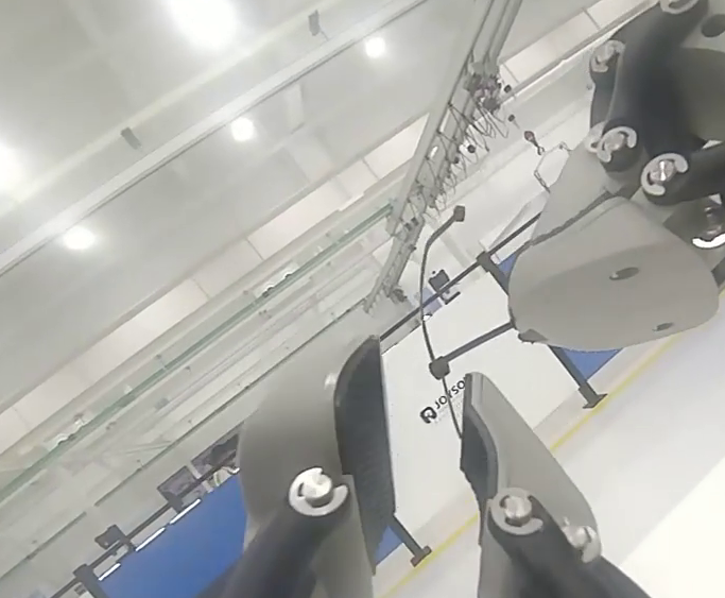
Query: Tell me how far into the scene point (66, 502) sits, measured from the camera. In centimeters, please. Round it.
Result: 539cm
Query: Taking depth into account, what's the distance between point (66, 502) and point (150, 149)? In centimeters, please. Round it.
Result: 372cm
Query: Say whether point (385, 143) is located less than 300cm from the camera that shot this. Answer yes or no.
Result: no
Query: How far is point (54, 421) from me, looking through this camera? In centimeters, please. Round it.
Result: 561cm
